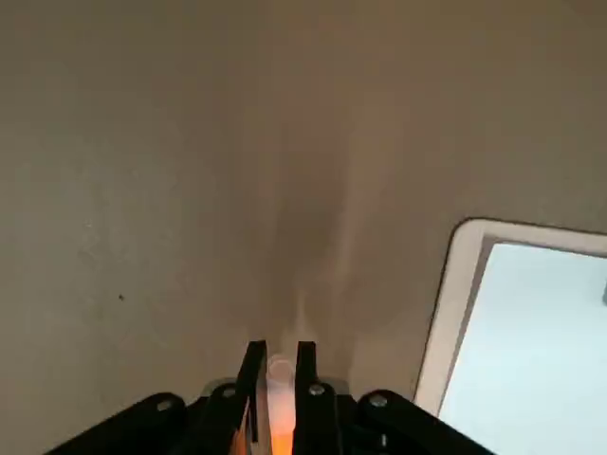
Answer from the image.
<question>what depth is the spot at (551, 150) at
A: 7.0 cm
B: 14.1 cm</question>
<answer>B</answer>
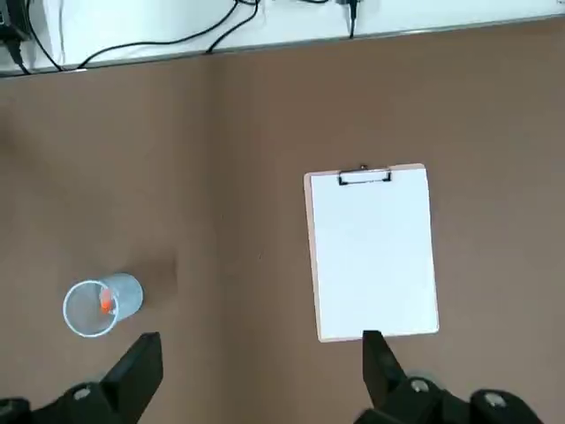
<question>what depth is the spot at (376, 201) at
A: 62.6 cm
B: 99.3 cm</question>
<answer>A</answer>
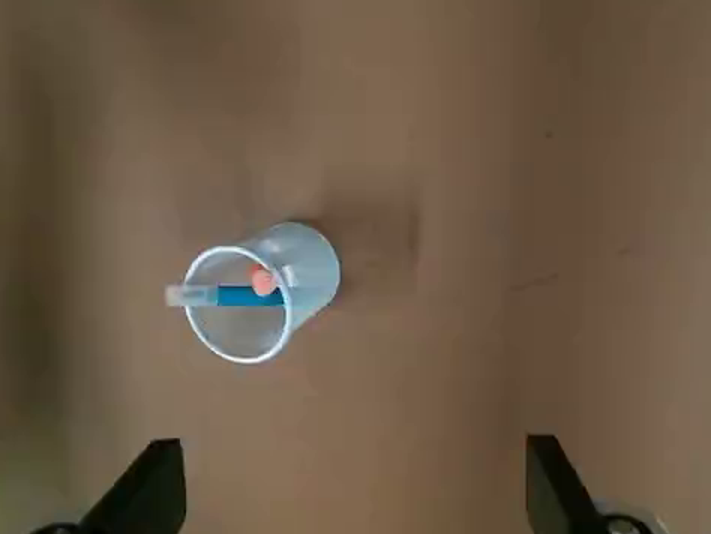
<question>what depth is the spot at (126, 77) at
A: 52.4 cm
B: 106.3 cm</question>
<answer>A</answer>
